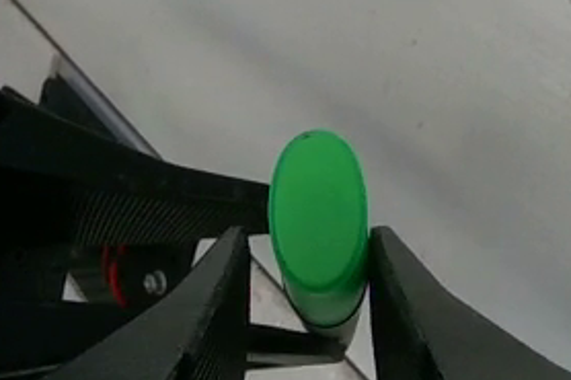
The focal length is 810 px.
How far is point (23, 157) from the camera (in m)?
0.159
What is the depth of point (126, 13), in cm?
48.3
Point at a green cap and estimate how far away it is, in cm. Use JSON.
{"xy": [317, 185], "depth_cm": 12.6}
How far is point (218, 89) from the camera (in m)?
0.413
